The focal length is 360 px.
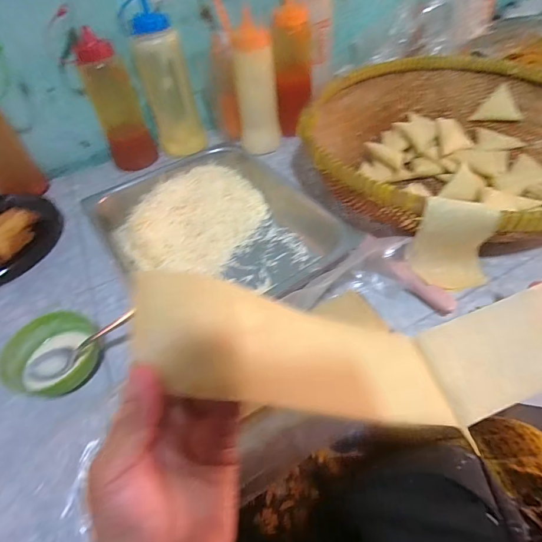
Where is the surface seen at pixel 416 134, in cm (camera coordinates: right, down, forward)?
(24.1, -22.6, 59.4)

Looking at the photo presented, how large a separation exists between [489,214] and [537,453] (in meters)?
0.327

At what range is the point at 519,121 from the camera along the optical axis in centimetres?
61.2

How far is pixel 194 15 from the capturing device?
0.651m

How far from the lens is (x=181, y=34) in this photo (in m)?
0.660

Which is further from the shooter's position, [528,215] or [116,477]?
[528,215]

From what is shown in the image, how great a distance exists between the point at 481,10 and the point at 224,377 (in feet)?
2.623

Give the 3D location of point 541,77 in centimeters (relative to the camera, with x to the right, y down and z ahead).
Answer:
(44.2, -31.7, 58.6)

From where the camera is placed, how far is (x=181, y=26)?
653 millimetres

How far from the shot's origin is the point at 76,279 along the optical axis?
50.9 cm

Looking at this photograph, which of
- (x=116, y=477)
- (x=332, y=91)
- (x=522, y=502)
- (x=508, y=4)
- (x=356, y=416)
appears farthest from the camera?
(x=508, y=4)

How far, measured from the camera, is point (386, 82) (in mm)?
664

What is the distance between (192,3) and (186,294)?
26.20 inches

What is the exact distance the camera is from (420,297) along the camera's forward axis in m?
0.417

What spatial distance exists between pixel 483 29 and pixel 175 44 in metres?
0.561

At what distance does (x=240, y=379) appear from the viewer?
0.611 ft

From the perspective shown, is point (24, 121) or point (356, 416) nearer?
point (356, 416)

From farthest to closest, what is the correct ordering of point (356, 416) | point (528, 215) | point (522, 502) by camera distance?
1. point (522, 502)
2. point (528, 215)
3. point (356, 416)

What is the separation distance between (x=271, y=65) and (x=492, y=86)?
1.283ft

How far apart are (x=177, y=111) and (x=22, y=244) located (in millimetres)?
337

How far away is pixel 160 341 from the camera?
0.186 m

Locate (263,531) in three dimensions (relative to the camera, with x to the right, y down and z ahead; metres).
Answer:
(-0.008, 0.263, 0.362)
